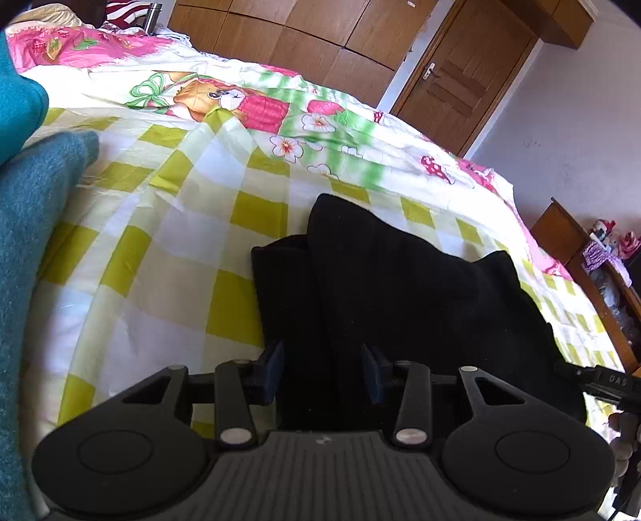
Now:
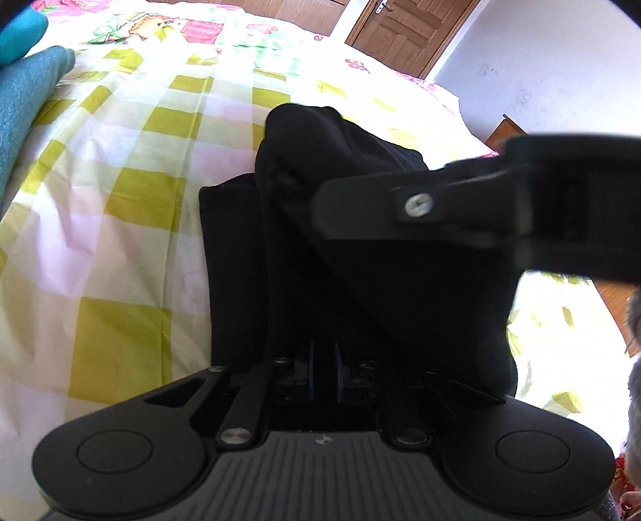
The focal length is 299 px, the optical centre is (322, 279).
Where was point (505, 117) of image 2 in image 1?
[553, 201]
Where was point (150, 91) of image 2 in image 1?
[205, 231]
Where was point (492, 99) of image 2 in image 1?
[536, 174]
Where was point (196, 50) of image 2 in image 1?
[259, 144]
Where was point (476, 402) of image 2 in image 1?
on the gripper
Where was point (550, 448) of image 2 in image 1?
on the gripper
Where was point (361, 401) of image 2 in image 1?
on the gripper
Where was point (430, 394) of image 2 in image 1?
on the gripper
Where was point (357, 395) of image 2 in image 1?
on the gripper
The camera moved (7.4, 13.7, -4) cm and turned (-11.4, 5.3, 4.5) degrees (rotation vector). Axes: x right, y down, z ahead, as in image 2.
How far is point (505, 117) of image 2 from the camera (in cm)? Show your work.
In image 1: (553, 201)
Lens distortion: too large to triangulate
Estimated depth ≈ 121.3 cm
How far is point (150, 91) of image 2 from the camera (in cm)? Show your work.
In image 1: (205, 231)
Lens distortion: too large to triangulate
Estimated depth ≈ 24.1 cm
